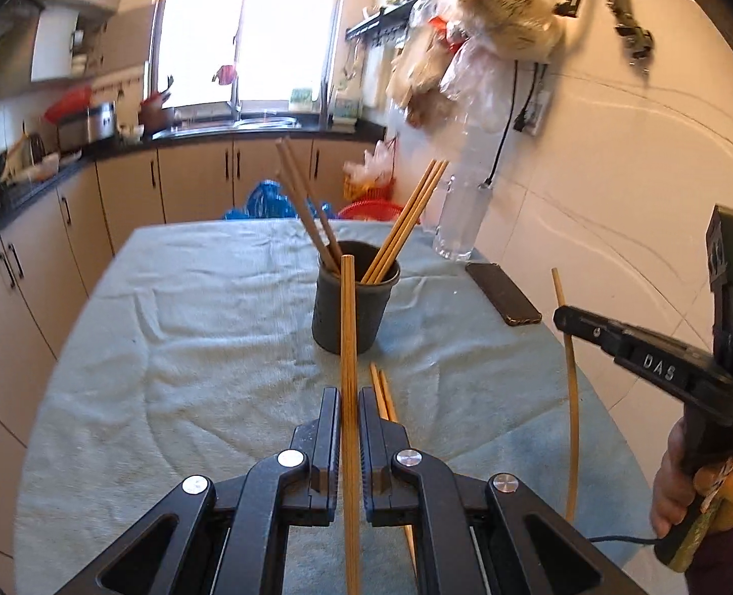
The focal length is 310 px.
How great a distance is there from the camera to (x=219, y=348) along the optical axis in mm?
309

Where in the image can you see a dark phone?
(503,293)

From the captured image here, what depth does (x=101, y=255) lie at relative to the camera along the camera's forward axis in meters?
1.14

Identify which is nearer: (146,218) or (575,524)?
(575,524)

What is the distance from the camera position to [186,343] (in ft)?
0.99

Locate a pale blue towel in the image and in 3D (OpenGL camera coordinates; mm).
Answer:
[201, 344], at (-183, -50, -308)

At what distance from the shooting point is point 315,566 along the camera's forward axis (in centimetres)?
15.8

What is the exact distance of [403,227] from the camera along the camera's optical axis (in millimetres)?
314

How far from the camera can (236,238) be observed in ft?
1.66

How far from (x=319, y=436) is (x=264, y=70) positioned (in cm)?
210.3

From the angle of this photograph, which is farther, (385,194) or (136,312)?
(385,194)

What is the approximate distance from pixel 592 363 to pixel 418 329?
15.53 inches

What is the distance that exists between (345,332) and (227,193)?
1437 mm

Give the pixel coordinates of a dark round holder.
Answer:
[373, 311]

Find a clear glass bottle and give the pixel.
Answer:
(461, 217)

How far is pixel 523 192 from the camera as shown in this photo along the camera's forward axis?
63.7 centimetres

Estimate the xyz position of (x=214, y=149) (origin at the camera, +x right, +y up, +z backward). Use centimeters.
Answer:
(-67.6, 68.5, -117.6)

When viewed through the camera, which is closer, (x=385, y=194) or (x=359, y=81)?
(x=385, y=194)

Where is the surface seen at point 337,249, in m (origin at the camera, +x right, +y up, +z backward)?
(-0.030, 0.050, -0.318)

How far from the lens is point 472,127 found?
771 millimetres

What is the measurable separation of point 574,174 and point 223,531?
2.320 ft
